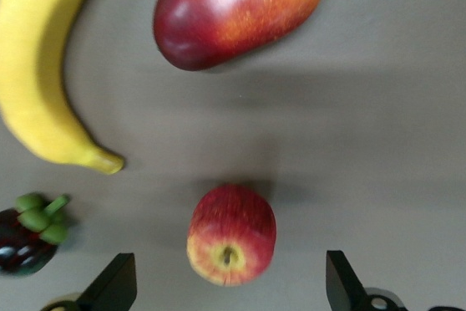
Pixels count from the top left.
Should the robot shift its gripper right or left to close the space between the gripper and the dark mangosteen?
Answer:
left
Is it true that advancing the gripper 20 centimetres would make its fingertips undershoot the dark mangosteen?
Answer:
No.
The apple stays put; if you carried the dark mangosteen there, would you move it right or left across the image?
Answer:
right
